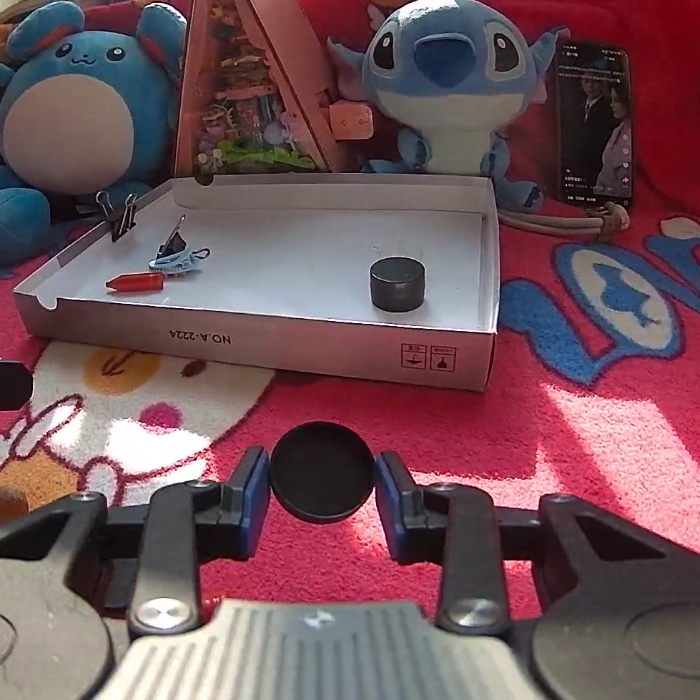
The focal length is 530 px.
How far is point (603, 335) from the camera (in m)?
0.275
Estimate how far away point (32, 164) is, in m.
0.462
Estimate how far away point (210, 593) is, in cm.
17.8
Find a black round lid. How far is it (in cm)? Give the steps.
Pixel: (322, 470)
Edge pixels: (322, 421), (322, 524)
Apparent size = 524 − 421 = 103 px
True size ≈ 2.9 cm
Distance from the camera = focal length × true size / apparent size = 530 × 2.9 / 103 = 14.9 cm
